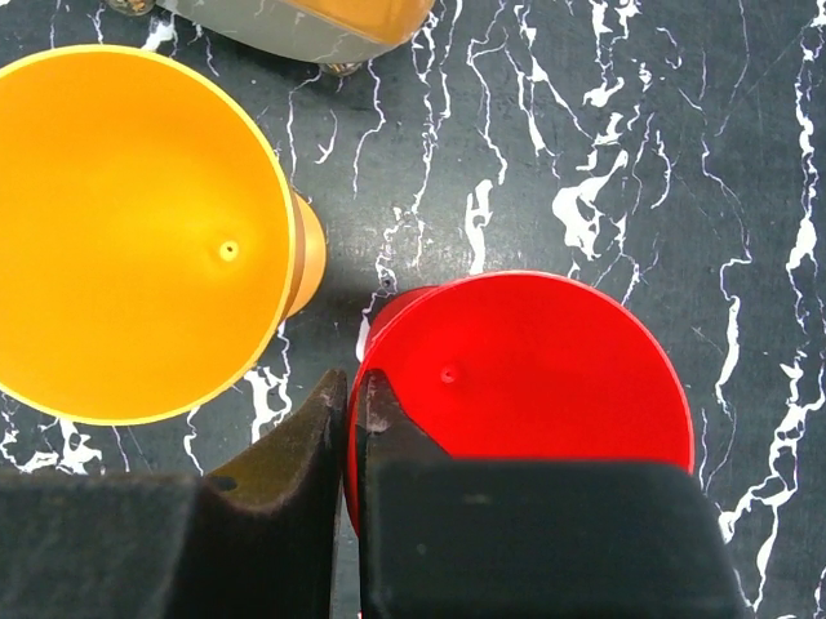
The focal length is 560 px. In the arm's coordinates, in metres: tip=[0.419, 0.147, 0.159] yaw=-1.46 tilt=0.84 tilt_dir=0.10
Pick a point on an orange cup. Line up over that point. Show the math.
Orange cup: pixel (120, 254)
Spot straight below the gripper: (359, 339)
Offset right in the picture ≈ -0.077 m
Offset up in the picture ≈ 0.038 m
Picture right, in the arm's axes = (cos(yaw), sin(yaw)) = (cos(-1.46), sin(-1.46)) = (0.111, -0.994)
Picture up, in the arm's axes = (-sin(yaw), cos(yaw)) = (0.994, 0.111)
Move = offset right × picture right + offset up × picture up = -0.077 × (0.111, -0.994) + 0.038 × (0.994, 0.111) = (0.029, 0.081) m
New position = tip + move = (0.419, 0.147) + (0.029, 0.081) = (0.448, 0.228) m
Length of the move = √(0.029² + 0.081²) = 0.086 m
Lined up already (within 0.02 m)? 0.086 ≥ 0.02, so no
